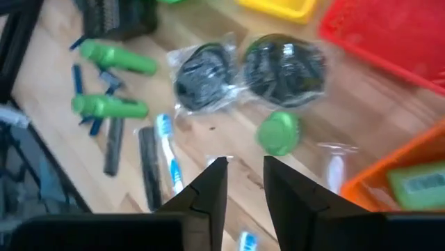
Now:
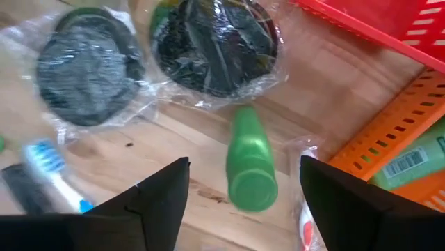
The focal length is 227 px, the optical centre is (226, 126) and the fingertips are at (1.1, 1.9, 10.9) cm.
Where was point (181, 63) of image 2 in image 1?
[256, 77]
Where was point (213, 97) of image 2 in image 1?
[272, 102]
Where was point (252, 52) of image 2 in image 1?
[304, 76]
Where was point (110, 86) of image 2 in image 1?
[212, 87]
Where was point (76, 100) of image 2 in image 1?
[192, 92]
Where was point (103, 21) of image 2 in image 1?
[220, 50]
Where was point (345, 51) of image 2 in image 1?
[384, 86]
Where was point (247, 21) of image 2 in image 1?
[305, 56]
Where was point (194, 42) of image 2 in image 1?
[266, 65]
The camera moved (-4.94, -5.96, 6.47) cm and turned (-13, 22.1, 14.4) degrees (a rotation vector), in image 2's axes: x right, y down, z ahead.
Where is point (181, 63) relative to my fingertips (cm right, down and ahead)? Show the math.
In image 1: (256, 77)
Lens distortion: small
With the camera's turn undone = (256, 77) rotated by (13, -22.1, -14.4) degrees = (144, 21)
Disparity in y = 21 - 63 = -42 px
Pixels from centre = 21 - 126 = -105 px
Depth = (focal length * move down - pixels from centre * move ahead) / disparity = (227 * (-5.96) - (-105) * 6.47) / (-42) = (-1352.92 - (-679.35)) / (-42) = -673.57 / (-42) = 16.0 cm
Right of the camera = (x - centre x) * depth / focal length = (181 - 226) * 16.0 / 227 = -3.2 cm
Down from the camera = (y - centre y) * depth / focal length = (63 - 126) * 16.0 / 227 = -4.4 cm
Offset = (right, down, depth) - fingertips = (-3.2, -4.4, 16.0) - (1.1, 1.9, 10.9) = (-4.3, -6.3, 5.1) cm
Is that point where the fingertips would close? no
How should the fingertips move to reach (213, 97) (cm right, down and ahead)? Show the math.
In image 1: (272, 102)
Lens distortion: small
With the camera's turn undone = (272, 102) rotated by (13, -22.1, -14.4) degrees = (169, 47)
Disparity in y = 47 - 97 = -50 px
Pixels from centre = 47 - 126 = -79 px
Depth = (focal length * move down - pixels from centre * move ahead) / disparity = (227 * (-5.96) - (-79) * 6.47) / (-50) = (-1352.92 - (-511.13)) / (-50) = -841.79 / (-50) = 16.8 cm
Right of the camera = (x - centre x) * depth / focal length = (213 - 226) * 16.8 / 227 = -1.0 cm
Down from the camera = (y - centre y) * depth / focal length = (97 - 126) * 16.8 / 227 = -2.1 cm
Offset = (right, down, depth) - fingertips = (-1.0, -2.1, 16.8) - (1.1, 1.9, 10.9) = (-2.1, -4.0, 5.9) cm
Is that point where the fingertips would close? no
